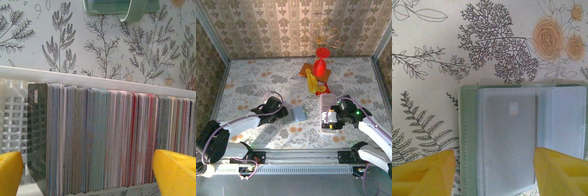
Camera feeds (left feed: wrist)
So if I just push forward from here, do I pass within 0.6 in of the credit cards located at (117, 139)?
No
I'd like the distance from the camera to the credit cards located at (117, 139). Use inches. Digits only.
5.3
